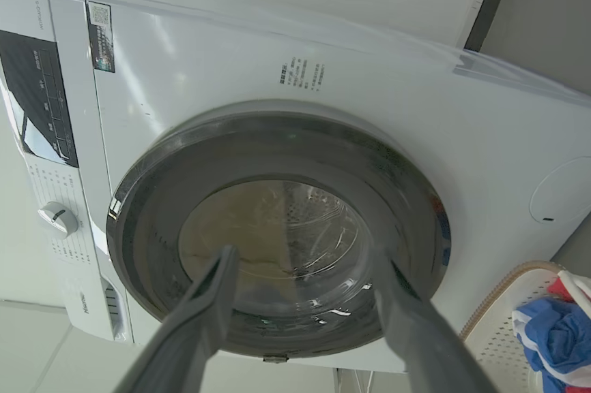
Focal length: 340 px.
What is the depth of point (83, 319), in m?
0.647
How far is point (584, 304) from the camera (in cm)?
34.9
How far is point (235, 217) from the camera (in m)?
0.515
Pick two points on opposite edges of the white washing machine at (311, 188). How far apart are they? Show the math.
Real size ≈ 81.3 cm
Edges: (23, 157), (582, 219)
Size in the image = √((582 - 23)² + (219 - 157)²) = 562 px
